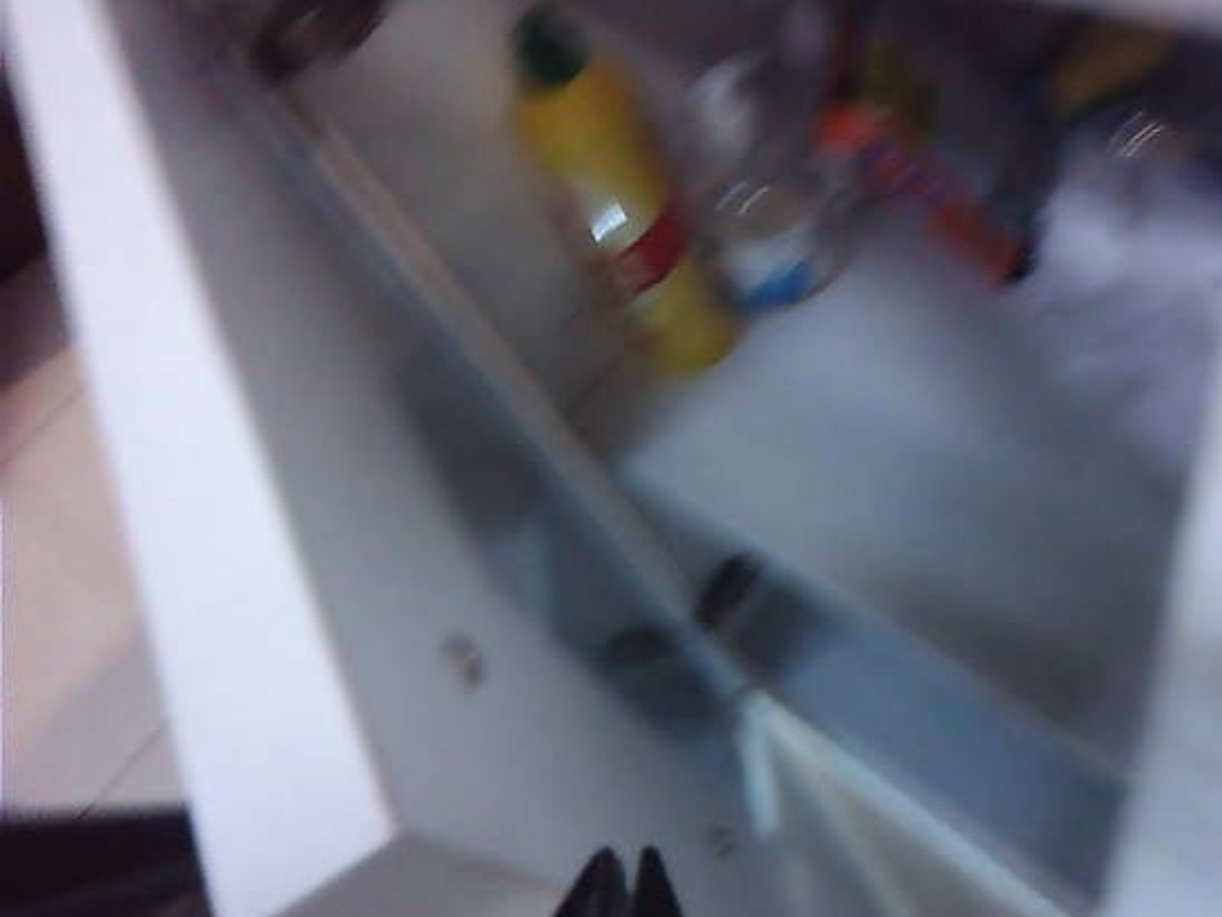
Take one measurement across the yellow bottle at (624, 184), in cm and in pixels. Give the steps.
Actual span ≈ 5.6 cm
Opposite edges: (563, 215), (663, 166)
Span in pixels = √((663 − 563)² + (215 − 166)²) = 111 px
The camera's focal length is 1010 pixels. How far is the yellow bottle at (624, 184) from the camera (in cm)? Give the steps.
Distance from the camera = focal length × actual span ÷ span in pixels = 1010 × 5.6 ÷ 111 = 51.0 cm
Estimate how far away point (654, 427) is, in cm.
60.9
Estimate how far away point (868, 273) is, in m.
0.62
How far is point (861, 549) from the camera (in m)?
0.54
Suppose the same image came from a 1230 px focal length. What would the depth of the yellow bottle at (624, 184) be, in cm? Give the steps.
Distance from the camera = focal length × actual span ÷ span in pixels = 1230 × 5.6 ÷ 111 = 62.1 cm
